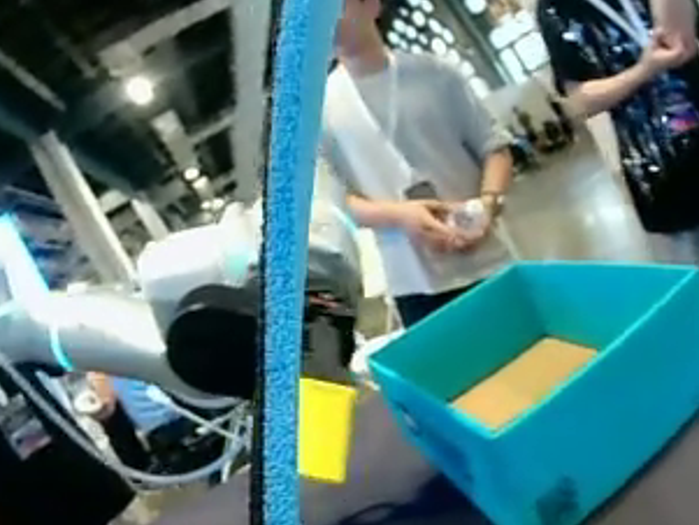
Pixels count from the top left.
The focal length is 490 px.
Find the distance between pixel (398, 63) and the camera. Answer: around 116.3 centimeters
Find the distance between pixel (66, 180) and the camera. Answer: around 528.2 centimeters
Find the distance between pixel (449, 354) and the camera. Answer: around 72.3 centimeters
Find the distance between pixel (607, 370) and the camera. Answer: around 36.9 centimeters
Find the distance between pixel (305, 454) and the camera. Answer: around 17.4 centimeters
